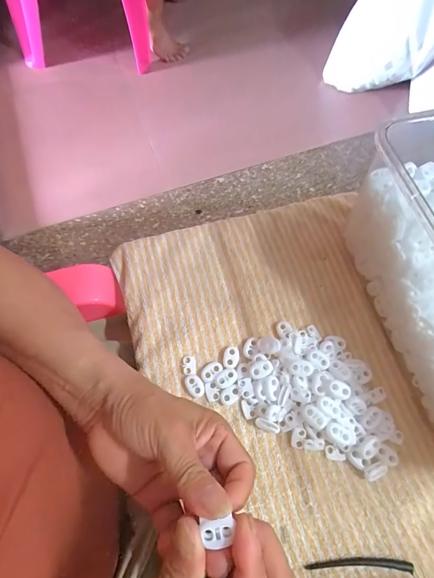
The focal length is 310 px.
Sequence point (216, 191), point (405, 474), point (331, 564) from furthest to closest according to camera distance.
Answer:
1. point (216, 191)
2. point (405, 474)
3. point (331, 564)

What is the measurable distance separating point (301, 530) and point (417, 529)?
0.100 meters

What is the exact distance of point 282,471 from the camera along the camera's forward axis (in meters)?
0.279

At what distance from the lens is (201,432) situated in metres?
0.223

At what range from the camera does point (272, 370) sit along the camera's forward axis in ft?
0.959

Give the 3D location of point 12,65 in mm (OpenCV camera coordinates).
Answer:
(-721, -787, 1093)

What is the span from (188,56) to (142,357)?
1248 millimetres

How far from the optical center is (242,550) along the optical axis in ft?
0.533

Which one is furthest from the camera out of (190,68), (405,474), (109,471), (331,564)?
(190,68)

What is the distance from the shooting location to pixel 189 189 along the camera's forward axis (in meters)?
0.998

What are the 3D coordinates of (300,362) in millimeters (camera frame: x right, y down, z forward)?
(78, 69, 292)

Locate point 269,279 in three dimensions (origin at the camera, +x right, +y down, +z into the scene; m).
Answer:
(0.058, -0.011, 0.346)

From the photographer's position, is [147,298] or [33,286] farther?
[147,298]

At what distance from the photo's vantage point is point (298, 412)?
28.8 cm

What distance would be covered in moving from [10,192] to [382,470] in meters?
1.628

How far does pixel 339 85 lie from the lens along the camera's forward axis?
1.255m

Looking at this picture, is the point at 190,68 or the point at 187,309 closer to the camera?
the point at 187,309

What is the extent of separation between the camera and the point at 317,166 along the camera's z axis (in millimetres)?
1098

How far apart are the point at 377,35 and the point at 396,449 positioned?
1430 mm

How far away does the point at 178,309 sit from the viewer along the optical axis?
0.329 metres

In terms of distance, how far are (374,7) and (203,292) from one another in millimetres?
1402

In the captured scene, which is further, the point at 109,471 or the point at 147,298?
the point at 147,298

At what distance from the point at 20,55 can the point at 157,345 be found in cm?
131.9
